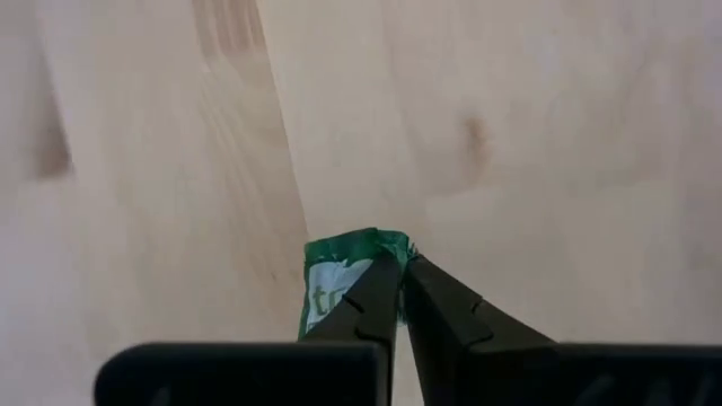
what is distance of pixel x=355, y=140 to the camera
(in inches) The depth is 5.6 inches.
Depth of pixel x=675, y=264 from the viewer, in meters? Approximately 0.132 meters.
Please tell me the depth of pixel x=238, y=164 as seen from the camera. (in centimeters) Estimated at 14.7 centimeters.
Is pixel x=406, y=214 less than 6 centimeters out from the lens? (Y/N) N
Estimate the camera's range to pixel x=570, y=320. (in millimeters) Estimated at 135 millimeters.
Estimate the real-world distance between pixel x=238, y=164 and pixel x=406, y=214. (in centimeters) It's about 7.0 centimeters.
